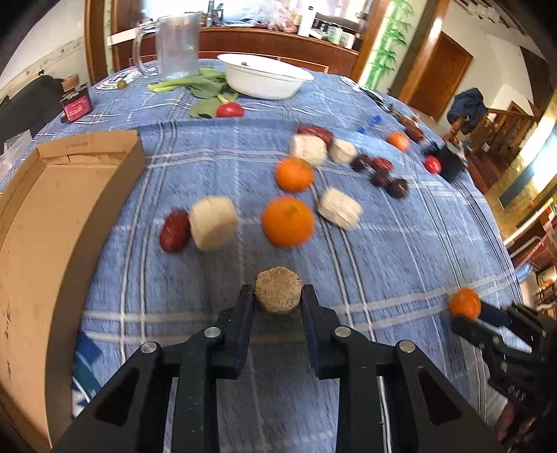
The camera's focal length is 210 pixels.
width across the orange at [287, 219] ... 36 millimetres
the red tomato at [230, 109] depth ... 211 millimetres
farther from viewpoint the orange at [287, 219] vs the white bowl ... the white bowl
the red tomato at [230, 109] distance from the orange at [287, 219] ... 165 millimetres
